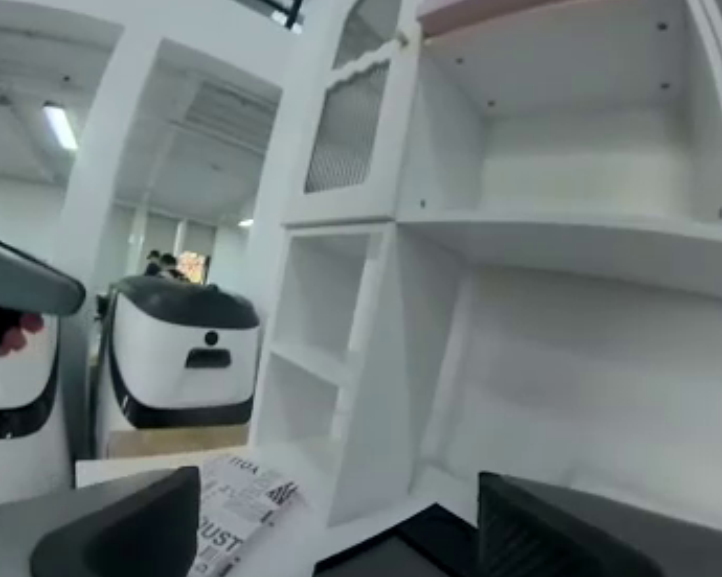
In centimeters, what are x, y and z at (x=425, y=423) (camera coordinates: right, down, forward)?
(12.8, 26.0, 57.4)

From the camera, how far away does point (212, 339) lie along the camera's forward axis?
3.244 feet

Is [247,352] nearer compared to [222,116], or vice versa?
[247,352]

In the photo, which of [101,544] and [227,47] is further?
[227,47]

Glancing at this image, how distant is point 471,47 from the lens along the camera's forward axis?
1.432ft

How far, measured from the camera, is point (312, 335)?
0.701 m

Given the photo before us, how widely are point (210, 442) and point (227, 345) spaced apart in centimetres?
37.7

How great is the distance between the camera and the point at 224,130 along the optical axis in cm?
237.7

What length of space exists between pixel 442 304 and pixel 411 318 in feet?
0.300

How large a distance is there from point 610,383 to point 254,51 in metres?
2.258

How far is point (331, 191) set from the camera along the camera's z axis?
537 millimetres

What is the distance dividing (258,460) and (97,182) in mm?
1502

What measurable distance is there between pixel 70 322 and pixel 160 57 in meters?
1.583

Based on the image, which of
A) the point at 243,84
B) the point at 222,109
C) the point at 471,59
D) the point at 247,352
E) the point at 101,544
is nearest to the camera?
the point at 101,544

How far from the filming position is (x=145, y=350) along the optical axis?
0.849 metres

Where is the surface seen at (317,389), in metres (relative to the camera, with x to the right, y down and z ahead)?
(-0.105, 0.245, 0.727)

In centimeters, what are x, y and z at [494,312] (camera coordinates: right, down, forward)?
(26.9, 4.6, 60.8)

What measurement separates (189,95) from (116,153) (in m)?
0.990

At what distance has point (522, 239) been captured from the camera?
384mm

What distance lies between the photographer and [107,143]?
1.206 meters

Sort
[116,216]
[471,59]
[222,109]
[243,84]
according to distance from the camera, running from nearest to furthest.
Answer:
1. [471,59]
2. [243,84]
3. [222,109]
4. [116,216]

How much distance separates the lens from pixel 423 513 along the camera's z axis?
0.416 metres

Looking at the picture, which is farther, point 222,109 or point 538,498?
point 222,109
